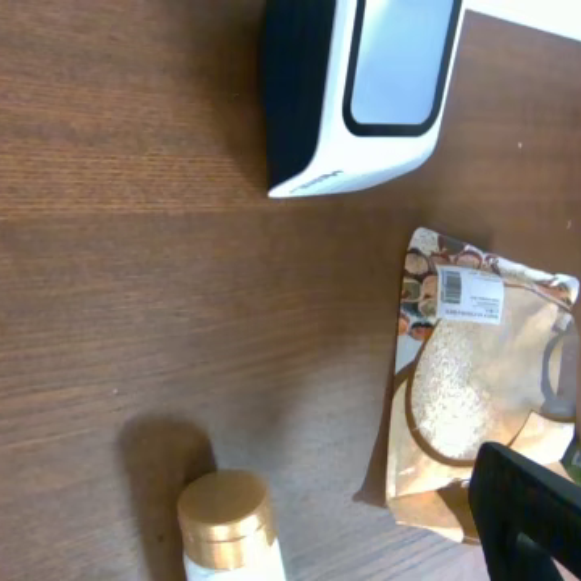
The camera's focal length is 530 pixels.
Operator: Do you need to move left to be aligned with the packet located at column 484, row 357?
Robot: no
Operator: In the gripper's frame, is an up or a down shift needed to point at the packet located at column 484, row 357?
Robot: down
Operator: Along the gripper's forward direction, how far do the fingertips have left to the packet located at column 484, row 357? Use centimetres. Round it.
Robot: 24
